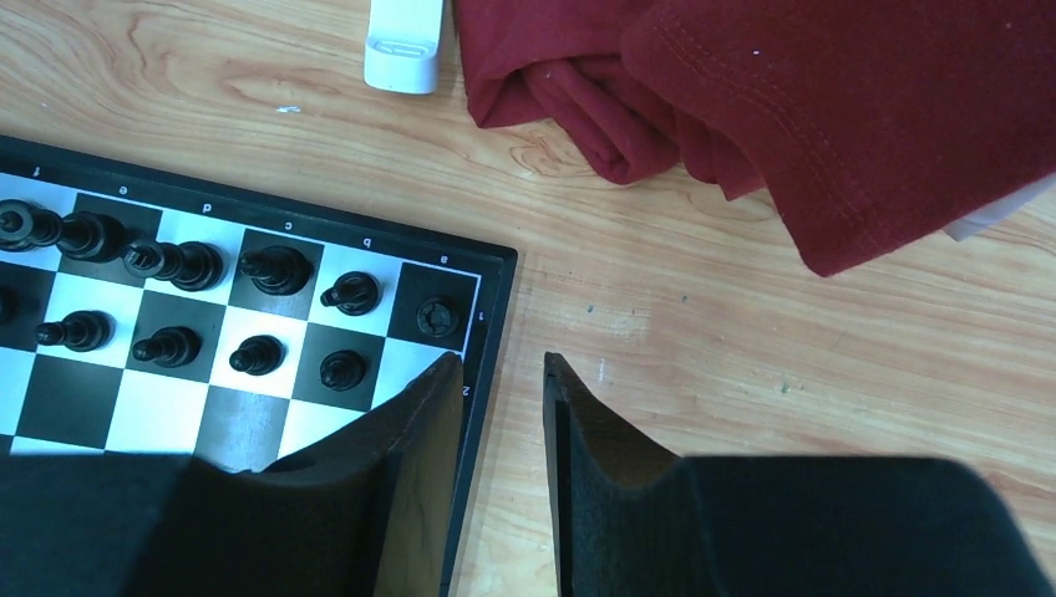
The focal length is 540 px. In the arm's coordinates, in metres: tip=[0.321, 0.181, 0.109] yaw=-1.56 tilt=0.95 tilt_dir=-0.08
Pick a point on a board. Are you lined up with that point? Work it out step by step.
Board: at (90, 403)
Where the gripper would land, going straight down: (487, 355)
Error right in the image ≈ -0.151 m
Error up in the image ≈ -0.018 m
Image right, in the arm's axes = (cos(yaw), sin(yaw)) = (cos(-1.56), sin(-1.56)) = (0.011, -1.000)
Image up, in the arm's axes = (-sin(yaw), cos(yaw)) = (1.000, 0.011)
Move = error right * image right + error up * image up = -0.151 * (0.011, -1.000) + (-0.018) * (1.000, 0.011) = (-0.020, 0.151) m
Goal = tip + move = (0.321, 0.181) + (-0.020, 0.151) = (0.301, 0.332) m
Length of the move = sqrt((-0.020)^2 + 0.151^2) = 0.152 m
Lined up (within 0.02 m)? 0.152 >= 0.02, so no
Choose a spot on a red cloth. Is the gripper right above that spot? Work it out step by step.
Red cloth: at (874, 105)
Where the gripper would land, going straight down: (487, 355)
Error right in the image ≈ 0.074 m
Error up in the image ≈ 0.056 m
Image right, in the arm's axes = (cos(yaw), sin(yaw)) = (cos(-1.56), sin(-1.56)) = (0.011, -1.000)
Image up, in the arm's axes = (-sin(yaw), cos(yaw)) = (1.000, 0.011)
Move = error right * image right + error up * image up = 0.074 * (0.011, -1.000) + 0.056 * (1.000, 0.011) = (0.057, -0.073) m
Goal = tip + move = (0.321, 0.181) + (0.057, -0.073) = (0.378, 0.108) m
Length of the move = sqrt(0.057^2 + (-0.073)^2) = 0.093 m
Lined up (within 0.02 m)? 0.093 >= 0.02, so no
